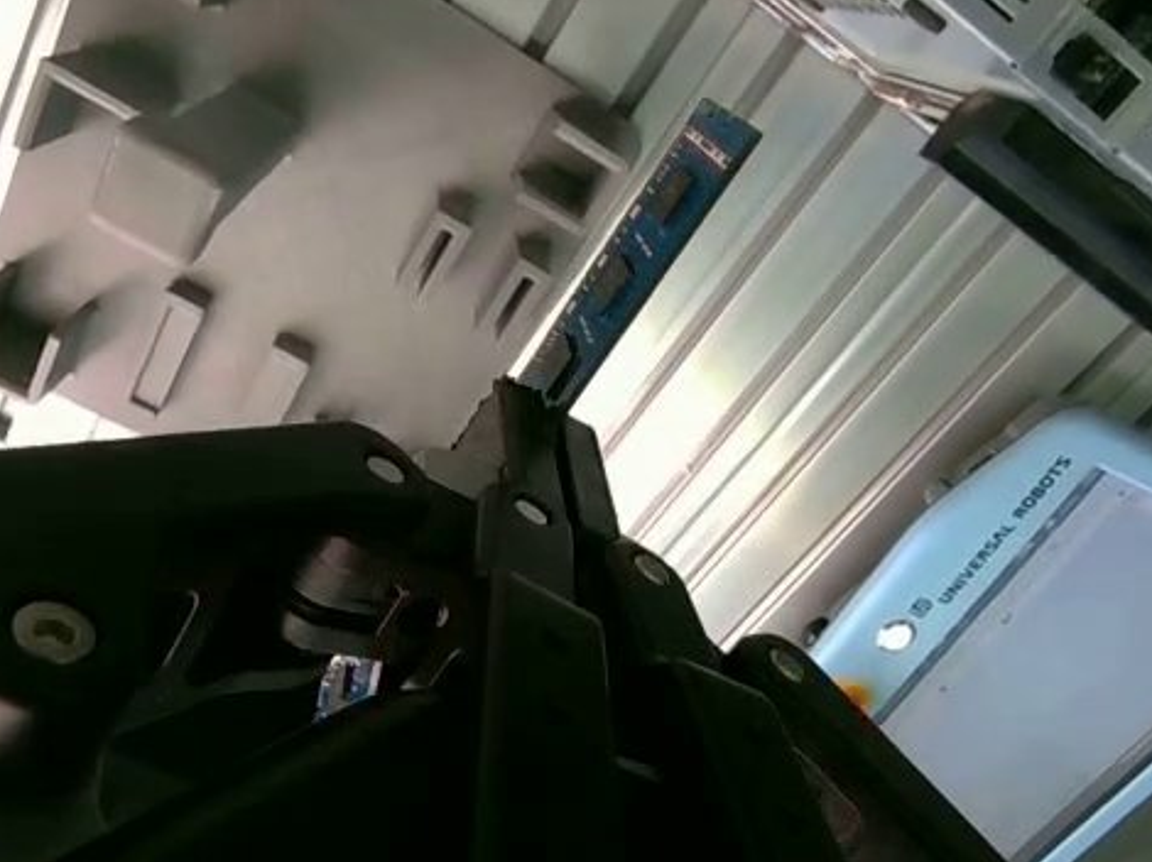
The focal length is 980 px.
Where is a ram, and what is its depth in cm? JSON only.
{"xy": [653, 236], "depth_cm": 16.3}
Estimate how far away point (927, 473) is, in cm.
44.5
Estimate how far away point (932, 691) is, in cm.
46.4
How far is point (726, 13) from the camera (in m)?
0.351
